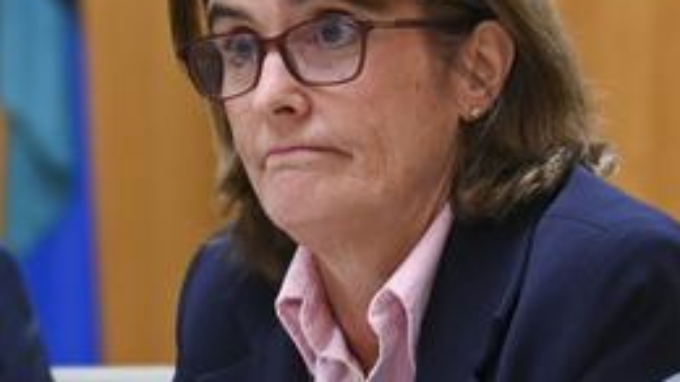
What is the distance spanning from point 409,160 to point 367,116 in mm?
75

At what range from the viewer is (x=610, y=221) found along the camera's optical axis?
4573mm

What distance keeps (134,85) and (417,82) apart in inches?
278

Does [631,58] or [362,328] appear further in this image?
[631,58]

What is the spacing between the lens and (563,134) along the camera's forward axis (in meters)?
4.89

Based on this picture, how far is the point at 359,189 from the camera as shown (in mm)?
4743

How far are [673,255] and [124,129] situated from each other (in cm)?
738

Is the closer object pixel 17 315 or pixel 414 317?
pixel 414 317

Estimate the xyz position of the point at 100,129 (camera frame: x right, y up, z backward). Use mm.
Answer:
(-534, 137, -11800)

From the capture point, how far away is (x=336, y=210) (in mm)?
4758

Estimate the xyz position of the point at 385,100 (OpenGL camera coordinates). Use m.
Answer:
(0.04, 0.08, -4.75)

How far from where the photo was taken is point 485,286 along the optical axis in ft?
15.4

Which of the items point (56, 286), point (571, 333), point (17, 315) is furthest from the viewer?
point (56, 286)

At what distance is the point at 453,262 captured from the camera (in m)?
4.77

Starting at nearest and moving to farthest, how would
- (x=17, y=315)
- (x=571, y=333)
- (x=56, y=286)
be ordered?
1. (x=571, y=333)
2. (x=17, y=315)
3. (x=56, y=286)

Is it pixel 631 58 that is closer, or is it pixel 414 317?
pixel 414 317

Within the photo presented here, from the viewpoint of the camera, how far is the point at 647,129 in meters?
11.4

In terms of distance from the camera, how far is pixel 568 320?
14.7 feet

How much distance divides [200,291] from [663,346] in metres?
0.87

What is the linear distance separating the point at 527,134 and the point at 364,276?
0.20 m

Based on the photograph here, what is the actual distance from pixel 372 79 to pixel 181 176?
7.21m

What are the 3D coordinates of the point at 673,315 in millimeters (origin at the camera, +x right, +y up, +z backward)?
(280, -104, -4449)

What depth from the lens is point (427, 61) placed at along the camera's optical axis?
4.77 metres
